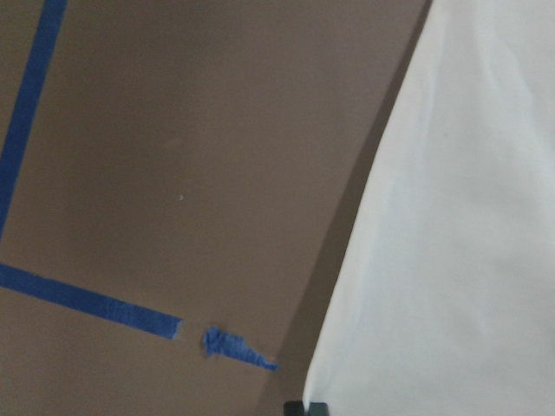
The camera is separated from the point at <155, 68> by 177 mm.
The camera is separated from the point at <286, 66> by 175 mm.
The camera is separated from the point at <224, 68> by 176 mm.
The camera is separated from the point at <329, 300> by 175 mm.
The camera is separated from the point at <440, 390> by 173 mm.
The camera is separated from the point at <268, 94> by 175 mm.
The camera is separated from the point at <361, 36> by 173 mm.
